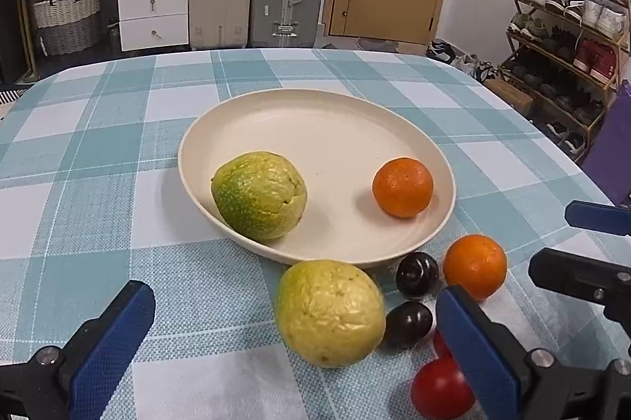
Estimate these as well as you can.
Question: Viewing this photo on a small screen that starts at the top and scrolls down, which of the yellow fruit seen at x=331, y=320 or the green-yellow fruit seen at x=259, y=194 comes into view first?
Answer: the green-yellow fruit

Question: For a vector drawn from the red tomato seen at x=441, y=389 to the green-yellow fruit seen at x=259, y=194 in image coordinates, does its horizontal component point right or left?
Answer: left

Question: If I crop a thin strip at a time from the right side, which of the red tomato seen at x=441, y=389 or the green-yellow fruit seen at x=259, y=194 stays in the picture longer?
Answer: the green-yellow fruit

